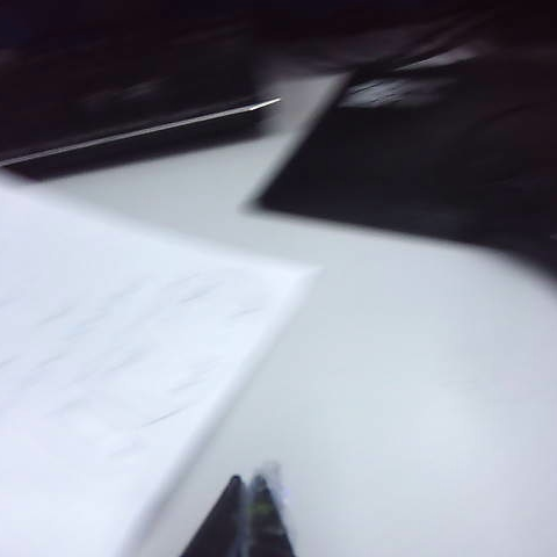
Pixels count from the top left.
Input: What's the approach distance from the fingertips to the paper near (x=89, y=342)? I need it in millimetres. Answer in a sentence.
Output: To be level with the paper near (x=89, y=342), the gripper must still advance 152 millimetres.
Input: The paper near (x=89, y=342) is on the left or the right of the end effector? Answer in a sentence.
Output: Measured against the claw, the paper near (x=89, y=342) lies left.
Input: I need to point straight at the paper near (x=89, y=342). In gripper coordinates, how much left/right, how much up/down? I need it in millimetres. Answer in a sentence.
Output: In gripper coordinates, pointing the fingers straight at the paper near (x=89, y=342) calls for a shift of 102 millimetres to the left and 91 millimetres down.
